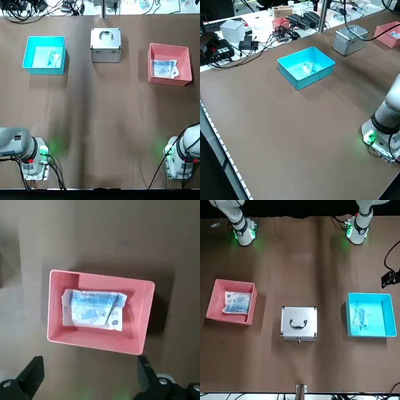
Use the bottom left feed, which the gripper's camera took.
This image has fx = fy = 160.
how far do I still have to push forward to be even with the wrapped new mask at 92,309
=> Roughly 43.1 cm.
Depth of the pink box at 100,343 from the viewer?
=> Roughly 55.8 cm.
Sideways distance, fingertips to the pink box at 100,343?
=> Right: 0.6 cm.
